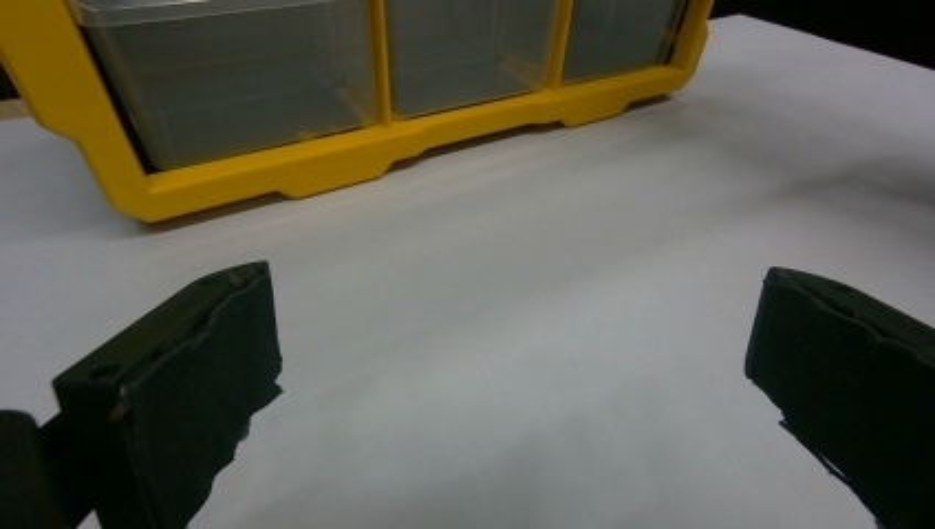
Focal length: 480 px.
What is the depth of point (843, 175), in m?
0.303
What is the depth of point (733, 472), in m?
0.152
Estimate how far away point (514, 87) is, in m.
0.305
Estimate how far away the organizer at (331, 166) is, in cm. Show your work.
Actual size ~ 32.9 cm
Edge pixels: (29, 111), (622, 111)
Size in the image = 622 - 29 = 593 px
Distance from the camera = focal length * actual size / size in the image = 480 * 32.9 / 593 = 26.6 cm
